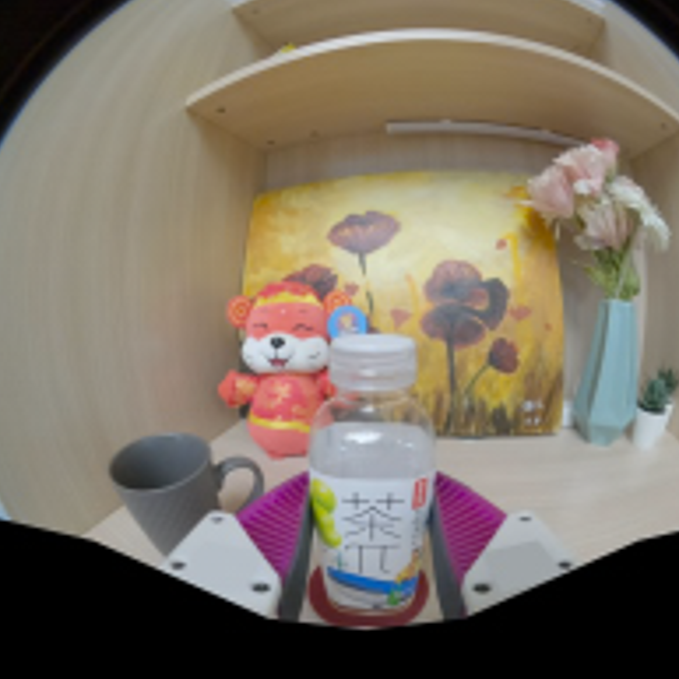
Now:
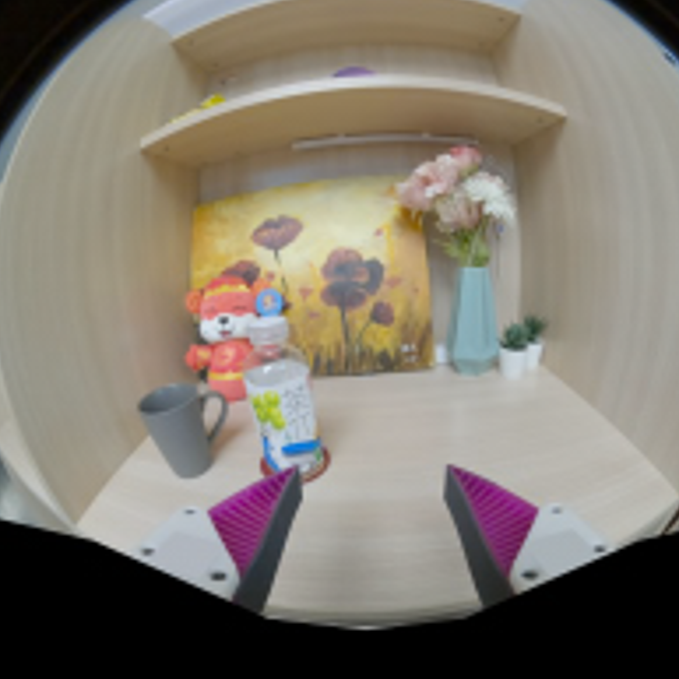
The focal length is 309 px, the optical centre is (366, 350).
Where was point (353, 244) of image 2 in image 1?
[469, 256]
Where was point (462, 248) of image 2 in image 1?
[609, 273]
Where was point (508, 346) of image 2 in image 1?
[647, 408]
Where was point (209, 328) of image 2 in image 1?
[254, 352]
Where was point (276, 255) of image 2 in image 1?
[361, 261]
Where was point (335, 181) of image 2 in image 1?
[443, 173]
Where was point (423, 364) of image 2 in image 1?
[547, 428]
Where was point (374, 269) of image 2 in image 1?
[496, 292]
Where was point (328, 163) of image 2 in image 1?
[431, 154]
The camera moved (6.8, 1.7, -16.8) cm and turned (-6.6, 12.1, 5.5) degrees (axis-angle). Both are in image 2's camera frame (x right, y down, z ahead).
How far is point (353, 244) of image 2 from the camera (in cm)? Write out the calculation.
In image 1: (469, 256)
Lens distortion: too large to triangulate
Depth by eye ≈ 56.9 cm
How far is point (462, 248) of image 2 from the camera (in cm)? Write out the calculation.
In image 1: (609, 273)
Lens distortion: too large to triangulate
Depth by eye ≈ 51.1 cm
